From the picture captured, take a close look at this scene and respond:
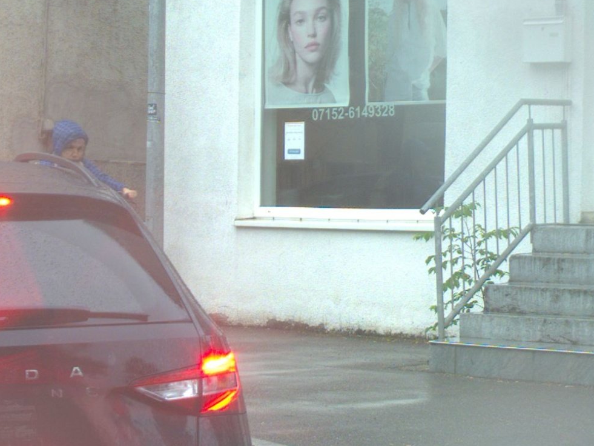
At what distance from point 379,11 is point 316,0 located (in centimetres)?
279

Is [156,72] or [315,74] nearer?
[315,74]

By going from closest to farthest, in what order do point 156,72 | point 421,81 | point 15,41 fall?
point 421,81 < point 15,41 < point 156,72

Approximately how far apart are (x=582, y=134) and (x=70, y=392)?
9.53m

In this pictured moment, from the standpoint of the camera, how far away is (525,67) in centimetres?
1506

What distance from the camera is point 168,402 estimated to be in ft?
18.4

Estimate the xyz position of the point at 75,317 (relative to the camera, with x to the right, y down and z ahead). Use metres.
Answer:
(-0.59, 0.25, 5.54)

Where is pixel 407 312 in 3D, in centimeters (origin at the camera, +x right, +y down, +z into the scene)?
(84, 68, 1578)

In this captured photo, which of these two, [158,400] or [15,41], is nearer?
[158,400]

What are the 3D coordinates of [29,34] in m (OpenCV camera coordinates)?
(-2.51, -1.75, 19.47)

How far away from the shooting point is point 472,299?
1535 centimetres

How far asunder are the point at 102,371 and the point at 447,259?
1015cm

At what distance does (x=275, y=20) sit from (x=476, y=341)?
446 cm

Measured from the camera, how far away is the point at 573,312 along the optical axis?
13385 mm

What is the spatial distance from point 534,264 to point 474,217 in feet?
1.80

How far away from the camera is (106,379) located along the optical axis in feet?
18.3

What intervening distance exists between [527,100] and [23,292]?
391 inches

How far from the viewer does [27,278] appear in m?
5.49

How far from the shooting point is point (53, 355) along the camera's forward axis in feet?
17.9

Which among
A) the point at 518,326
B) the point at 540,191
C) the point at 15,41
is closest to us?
the point at 518,326

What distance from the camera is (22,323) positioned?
17.8 ft

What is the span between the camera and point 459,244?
1542 cm

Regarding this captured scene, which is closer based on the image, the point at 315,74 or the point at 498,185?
the point at 498,185
